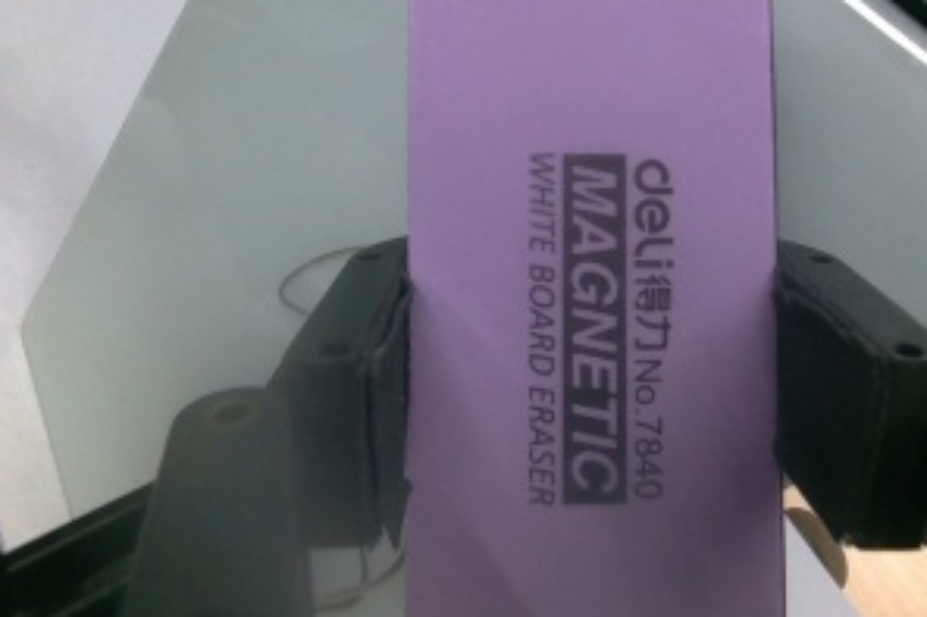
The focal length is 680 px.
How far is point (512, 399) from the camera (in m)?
0.09
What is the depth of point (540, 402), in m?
0.09
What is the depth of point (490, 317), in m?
0.09
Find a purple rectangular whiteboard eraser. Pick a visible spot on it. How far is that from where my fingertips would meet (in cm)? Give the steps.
Where the fingertips would meet: pixel (578, 286), depth ≈ 11.2 cm
Purple rectangular whiteboard eraser: pixel (593, 512), depth ≈ 8.7 cm
Ahead = object depth − fingertip depth = 8.7 − 11.2 = -2.5 cm
Right of the fingertips ≈ 0.0 cm
Down from the fingertips ≈ 2.7 cm
Straight-line distance = √(ahead² + right² + down²) = √((-2.5)² + 0.0² + 2.7²) = 3.7 cm
